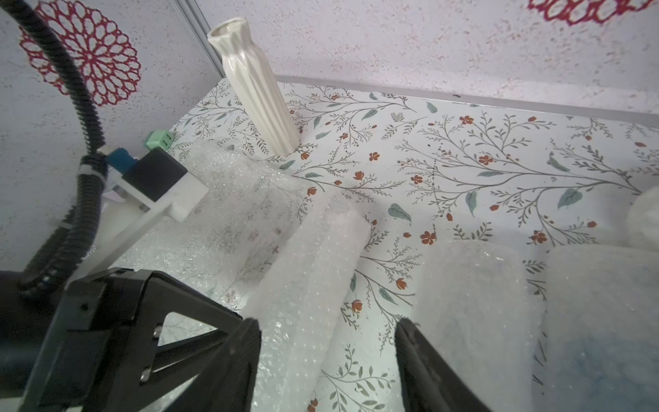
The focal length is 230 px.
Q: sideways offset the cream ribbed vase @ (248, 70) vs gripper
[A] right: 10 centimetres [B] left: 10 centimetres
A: B
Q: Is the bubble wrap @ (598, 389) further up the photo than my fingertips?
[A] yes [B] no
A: B
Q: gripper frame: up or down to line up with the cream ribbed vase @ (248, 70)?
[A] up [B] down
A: A
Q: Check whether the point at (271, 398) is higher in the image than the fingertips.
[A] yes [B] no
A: B
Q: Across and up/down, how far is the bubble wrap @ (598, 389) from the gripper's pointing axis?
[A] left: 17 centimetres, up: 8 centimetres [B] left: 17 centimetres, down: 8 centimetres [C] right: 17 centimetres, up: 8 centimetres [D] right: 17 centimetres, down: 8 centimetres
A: D
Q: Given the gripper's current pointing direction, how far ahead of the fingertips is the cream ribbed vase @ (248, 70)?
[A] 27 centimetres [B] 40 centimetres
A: A
